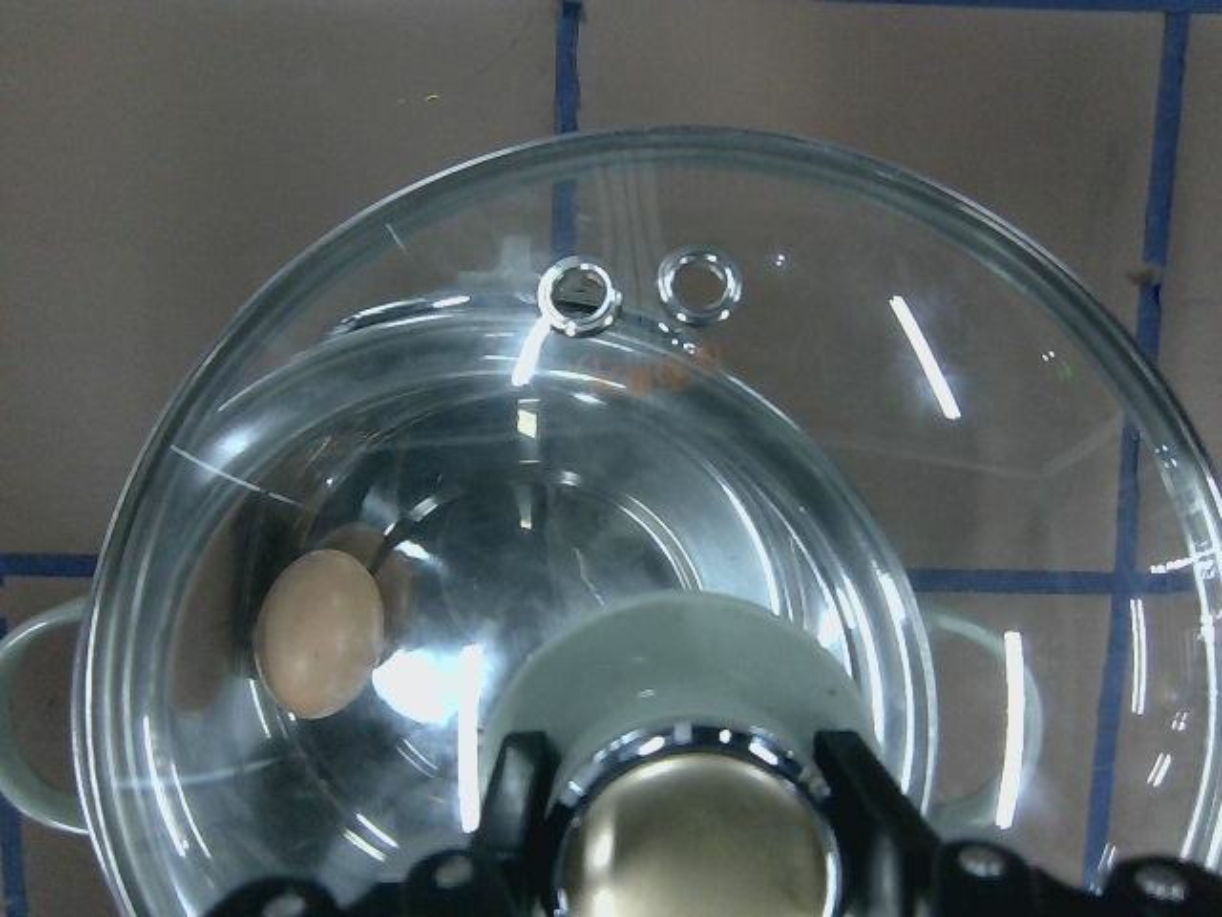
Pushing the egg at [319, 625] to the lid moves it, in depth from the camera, farther
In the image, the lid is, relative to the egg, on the right.
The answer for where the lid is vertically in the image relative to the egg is up.
